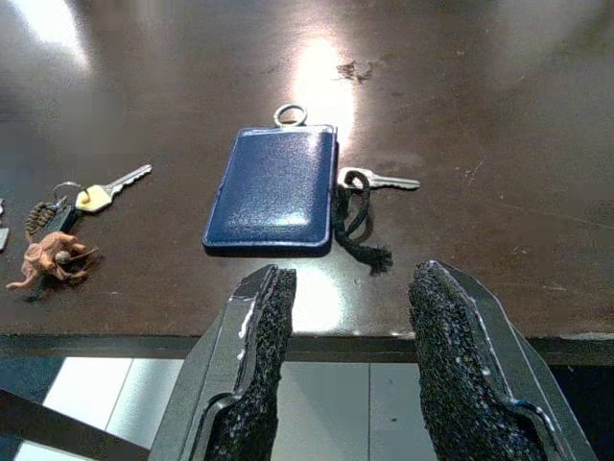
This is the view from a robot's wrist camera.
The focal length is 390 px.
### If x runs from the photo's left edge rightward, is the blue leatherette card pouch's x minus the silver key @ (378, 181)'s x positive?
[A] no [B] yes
A

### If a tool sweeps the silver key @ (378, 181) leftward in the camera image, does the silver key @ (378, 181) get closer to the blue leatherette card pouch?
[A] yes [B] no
A

